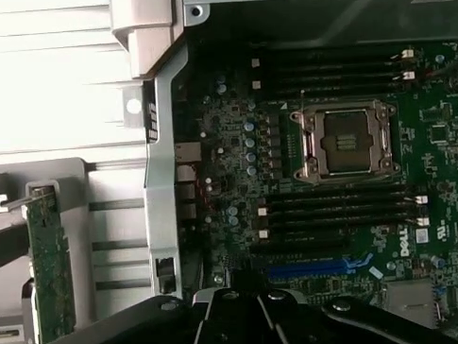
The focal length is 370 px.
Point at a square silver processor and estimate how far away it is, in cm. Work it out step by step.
Location: (347, 147)
Edges: (302, 145), (390, 138)
Size in pixels = sqrt((390 - 302)^2 + (145 - 138)^2) = 88 px
Real size ≈ 8.6 cm
Distance from the camera = focal length * real size / size in pixels = 370 * 8.6 / 88 = 36.2 cm
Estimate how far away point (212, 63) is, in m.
0.356
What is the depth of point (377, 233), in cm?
35.5
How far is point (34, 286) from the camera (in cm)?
28.7
